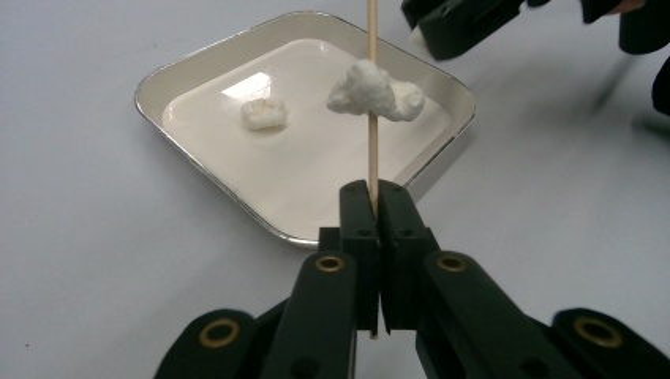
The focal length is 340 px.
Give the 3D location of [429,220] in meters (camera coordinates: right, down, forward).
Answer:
(0.046, 0.015, 0.169)

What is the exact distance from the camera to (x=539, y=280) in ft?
0.505

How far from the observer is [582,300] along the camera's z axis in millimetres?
149

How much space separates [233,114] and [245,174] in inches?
1.83

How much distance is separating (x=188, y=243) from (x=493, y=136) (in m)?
0.181

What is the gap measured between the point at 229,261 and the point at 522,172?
16.3 centimetres

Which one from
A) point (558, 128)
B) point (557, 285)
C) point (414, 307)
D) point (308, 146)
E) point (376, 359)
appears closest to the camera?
point (414, 307)

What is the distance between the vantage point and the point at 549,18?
316 mm

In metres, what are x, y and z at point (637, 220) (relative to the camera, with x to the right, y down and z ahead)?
(0.159, 0.016, 0.179)

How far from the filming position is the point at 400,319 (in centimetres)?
7.0

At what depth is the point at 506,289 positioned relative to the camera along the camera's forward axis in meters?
0.150

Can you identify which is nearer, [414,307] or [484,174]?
[414,307]

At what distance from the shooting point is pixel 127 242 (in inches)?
5.85

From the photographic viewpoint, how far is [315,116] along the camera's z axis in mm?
205

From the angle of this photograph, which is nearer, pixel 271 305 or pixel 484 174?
pixel 271 305

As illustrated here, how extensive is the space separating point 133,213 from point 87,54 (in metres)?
0.142

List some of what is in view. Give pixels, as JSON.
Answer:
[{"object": "wooden skewer", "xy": [373, 149]}]

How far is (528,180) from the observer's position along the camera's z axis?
0.623 feet
